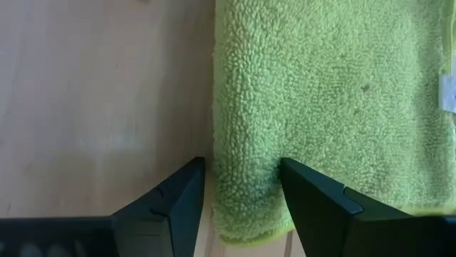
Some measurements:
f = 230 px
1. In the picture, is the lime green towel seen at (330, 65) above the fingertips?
yes
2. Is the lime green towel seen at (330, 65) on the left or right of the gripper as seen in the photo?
right
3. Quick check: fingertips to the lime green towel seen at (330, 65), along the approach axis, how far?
~24 millimetres
